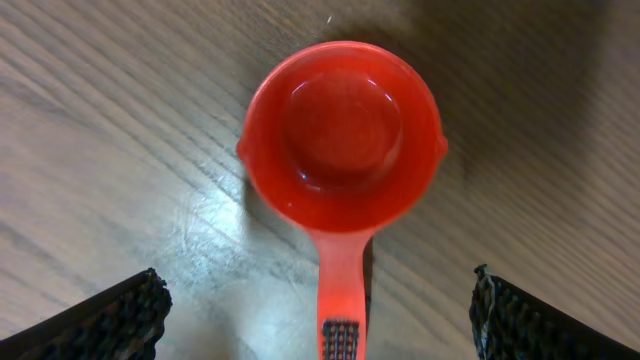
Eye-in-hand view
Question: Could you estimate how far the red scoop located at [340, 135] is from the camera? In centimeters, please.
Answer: 13.1 cm

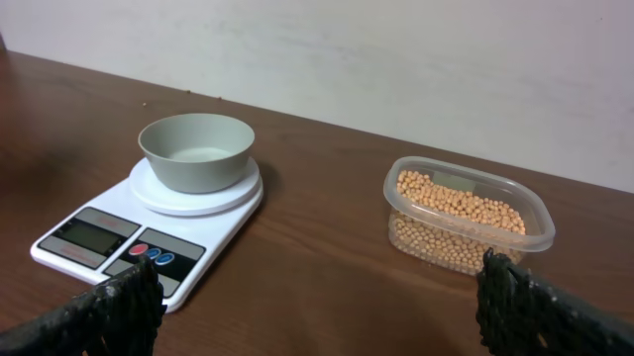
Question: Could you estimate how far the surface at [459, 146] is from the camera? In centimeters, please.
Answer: 58.9 cm

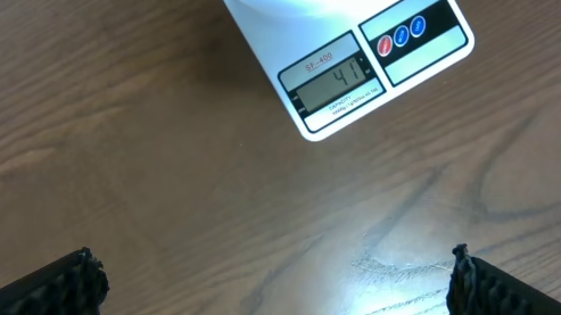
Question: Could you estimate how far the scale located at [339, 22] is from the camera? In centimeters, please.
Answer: 27.9 cm

